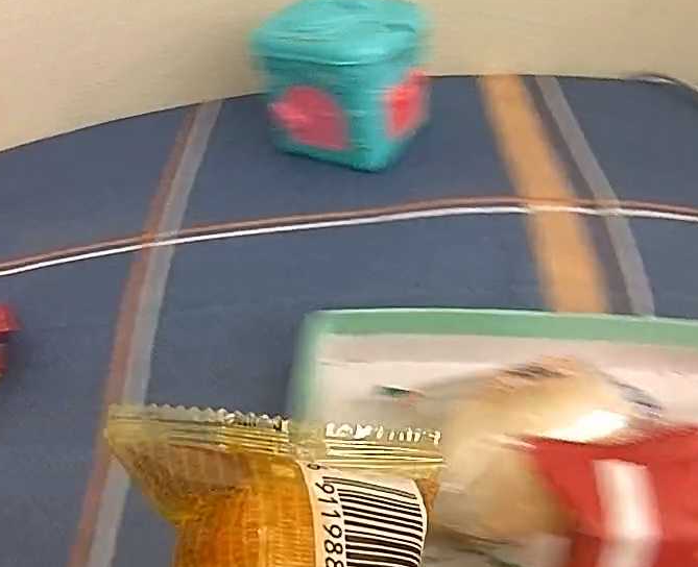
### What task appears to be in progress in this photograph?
A packaged item seems to be being moved near a tray that holds other items.

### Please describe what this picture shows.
A yellow-orange packet with a barcode appears in front of a green-rimmed tray holding other items, with a teal and pink container behind on a blue striped cloth.

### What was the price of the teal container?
The photograph does not show its price.

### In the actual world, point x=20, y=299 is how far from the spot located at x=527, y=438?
28.9 cm.

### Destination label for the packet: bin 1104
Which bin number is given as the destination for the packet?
The destination given for the packet is bin 1104.

